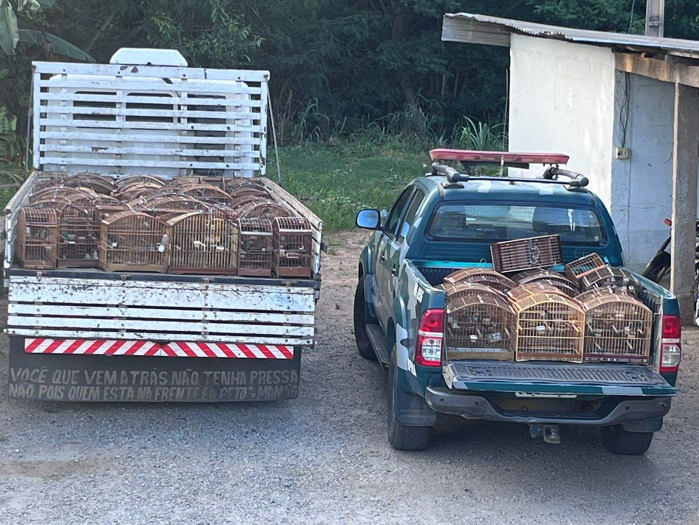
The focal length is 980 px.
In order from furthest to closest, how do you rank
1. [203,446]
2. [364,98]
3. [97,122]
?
[364,98], [97,122], [203,446]

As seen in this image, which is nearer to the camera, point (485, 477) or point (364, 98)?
point (485, 477)

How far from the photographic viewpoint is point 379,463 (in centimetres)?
621

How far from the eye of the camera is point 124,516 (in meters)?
5.28

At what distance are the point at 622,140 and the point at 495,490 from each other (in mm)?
6936

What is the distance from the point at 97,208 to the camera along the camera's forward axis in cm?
723

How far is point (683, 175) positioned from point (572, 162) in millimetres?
3294

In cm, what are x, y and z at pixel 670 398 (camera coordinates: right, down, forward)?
(188, 80, 573)

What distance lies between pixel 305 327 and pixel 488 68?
24.4 m

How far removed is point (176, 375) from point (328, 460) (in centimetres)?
137

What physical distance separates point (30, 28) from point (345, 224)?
37.2 ft

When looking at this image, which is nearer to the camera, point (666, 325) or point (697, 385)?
point (666, 325)

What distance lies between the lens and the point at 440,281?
22.9ft

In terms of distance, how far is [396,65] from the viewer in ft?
92.9

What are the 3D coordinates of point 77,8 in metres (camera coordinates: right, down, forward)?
(-6.90, -6.44, 24.78)

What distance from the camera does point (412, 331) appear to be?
6.00 metres

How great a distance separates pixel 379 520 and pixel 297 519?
0.45 m

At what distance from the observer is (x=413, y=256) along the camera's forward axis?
7.01 meters

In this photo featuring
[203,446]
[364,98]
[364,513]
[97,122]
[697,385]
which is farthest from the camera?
[364,98]

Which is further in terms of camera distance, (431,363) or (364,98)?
(364,98)

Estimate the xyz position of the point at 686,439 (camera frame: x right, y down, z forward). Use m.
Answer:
(2.38, 1.25, 6.89)

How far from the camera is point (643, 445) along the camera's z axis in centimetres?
637

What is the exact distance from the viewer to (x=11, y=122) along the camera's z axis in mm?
18272
